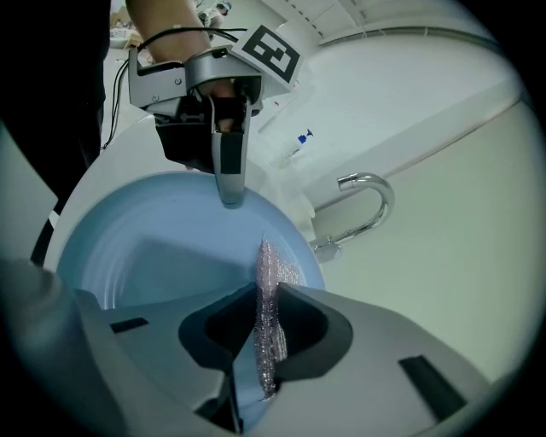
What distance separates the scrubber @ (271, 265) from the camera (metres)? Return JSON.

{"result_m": 0.110}

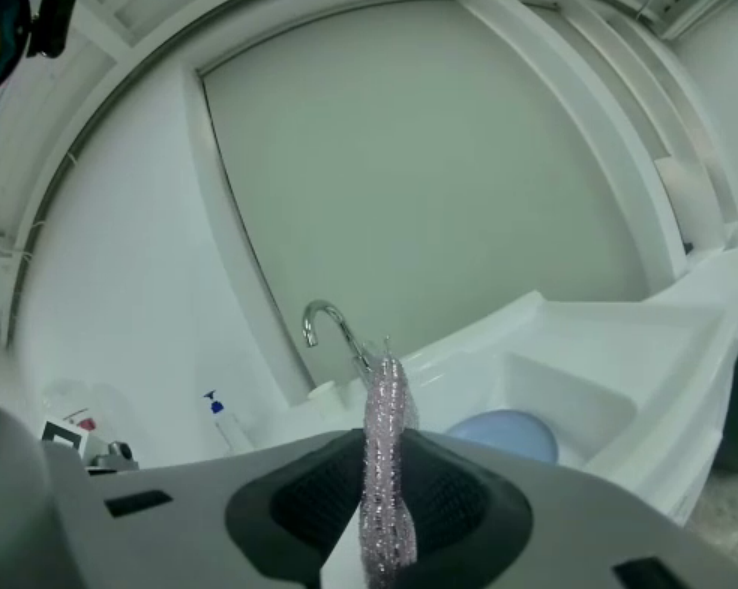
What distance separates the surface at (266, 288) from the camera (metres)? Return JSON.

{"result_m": 0.745}

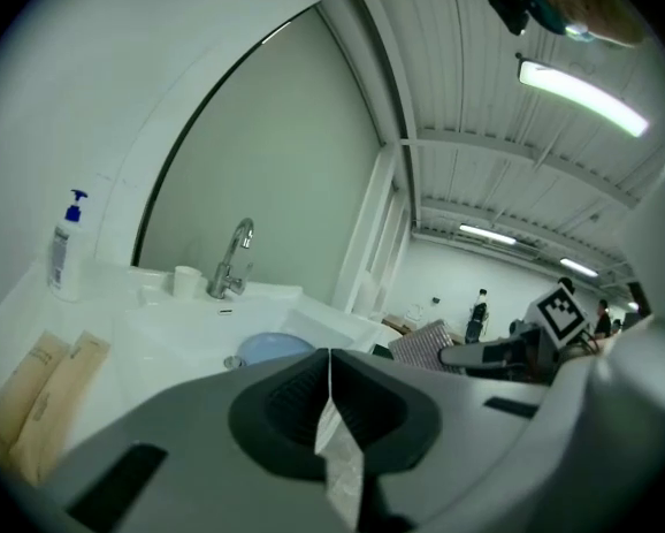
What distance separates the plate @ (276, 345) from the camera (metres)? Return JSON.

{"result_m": 0.561}

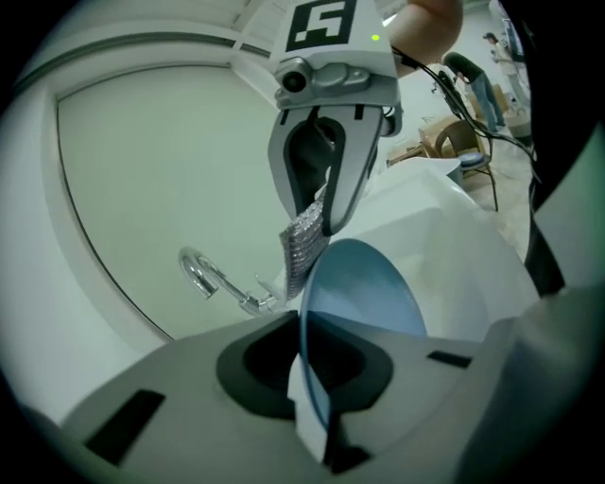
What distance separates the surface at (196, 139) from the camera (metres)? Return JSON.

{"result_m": 0.498}

